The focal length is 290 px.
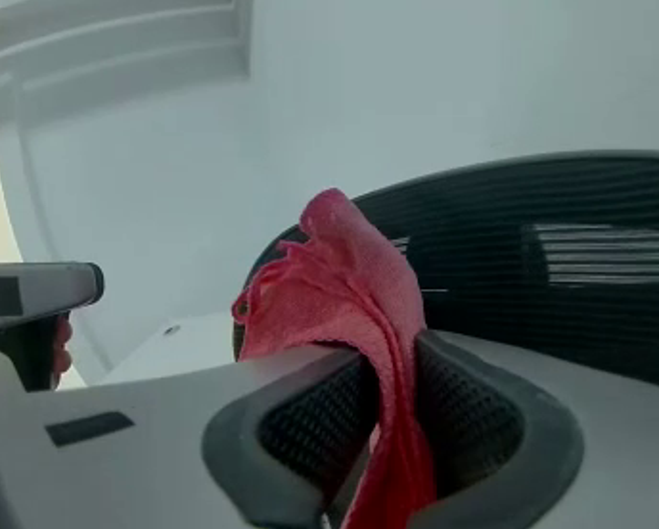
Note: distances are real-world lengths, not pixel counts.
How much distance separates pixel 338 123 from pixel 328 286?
2.234 feet

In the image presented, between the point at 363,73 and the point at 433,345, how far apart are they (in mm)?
616

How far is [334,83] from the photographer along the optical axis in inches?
24.88

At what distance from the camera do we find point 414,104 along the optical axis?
1.510 feet

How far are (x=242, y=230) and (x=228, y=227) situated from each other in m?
0.06

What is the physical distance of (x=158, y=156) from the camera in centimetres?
103.7

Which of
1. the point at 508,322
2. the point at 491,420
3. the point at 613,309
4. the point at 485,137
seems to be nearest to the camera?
the point at 491,420

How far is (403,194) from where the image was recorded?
0.528 feet

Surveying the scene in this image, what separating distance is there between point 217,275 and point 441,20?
1.15m

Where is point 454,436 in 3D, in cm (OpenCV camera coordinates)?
(3.8, 5.9, 8.8)

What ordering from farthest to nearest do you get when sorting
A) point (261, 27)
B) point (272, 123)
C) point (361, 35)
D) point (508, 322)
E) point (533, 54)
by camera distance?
point (272, 123), point (261, 27), point (361, 35), point (533, 54), point (508, 322)

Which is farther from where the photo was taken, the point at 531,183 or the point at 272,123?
the point at 272,123

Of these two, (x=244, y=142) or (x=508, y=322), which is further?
(x=244, y=142)

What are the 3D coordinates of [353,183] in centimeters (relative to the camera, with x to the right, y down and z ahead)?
(6.0, -21.6, 75.8)

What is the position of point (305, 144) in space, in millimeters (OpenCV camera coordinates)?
(-89, -377, 890)

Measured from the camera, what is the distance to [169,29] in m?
0.93

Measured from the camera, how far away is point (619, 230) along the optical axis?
0.08 meters

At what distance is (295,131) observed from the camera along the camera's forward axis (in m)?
0.91

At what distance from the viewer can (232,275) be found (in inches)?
48.32

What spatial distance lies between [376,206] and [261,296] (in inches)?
3.34

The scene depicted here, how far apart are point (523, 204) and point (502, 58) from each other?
0.34 metres

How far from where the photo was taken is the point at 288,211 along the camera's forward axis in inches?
49.51

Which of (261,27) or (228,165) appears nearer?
(261,27)
